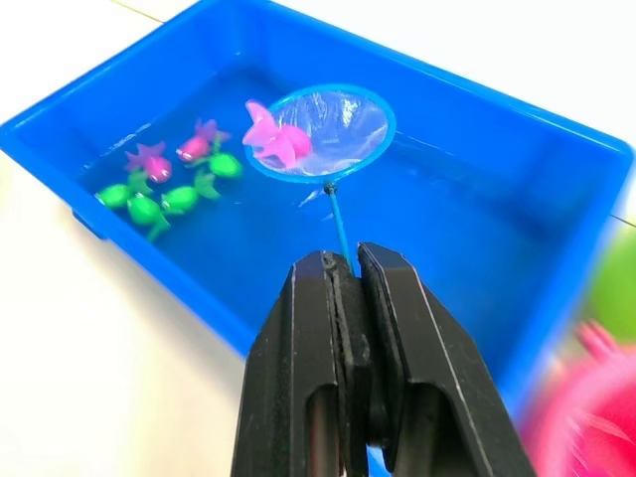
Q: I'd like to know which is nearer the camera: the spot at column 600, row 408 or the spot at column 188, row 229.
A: The spot at column 600, row 408.
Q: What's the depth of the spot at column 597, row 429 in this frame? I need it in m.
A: 0.160 metres.
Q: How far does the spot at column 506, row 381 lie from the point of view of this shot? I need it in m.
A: 0.152 metres.
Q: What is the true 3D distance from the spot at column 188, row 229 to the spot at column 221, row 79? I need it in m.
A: 0.135 metres.
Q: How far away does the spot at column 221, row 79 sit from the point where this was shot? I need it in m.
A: 0.312 metres.
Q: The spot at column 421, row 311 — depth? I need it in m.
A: 0.064 metres.
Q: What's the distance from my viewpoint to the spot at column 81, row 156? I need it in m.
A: 0.272 metres.
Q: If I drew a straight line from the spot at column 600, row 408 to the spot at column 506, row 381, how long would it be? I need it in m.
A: 0.046 metres.
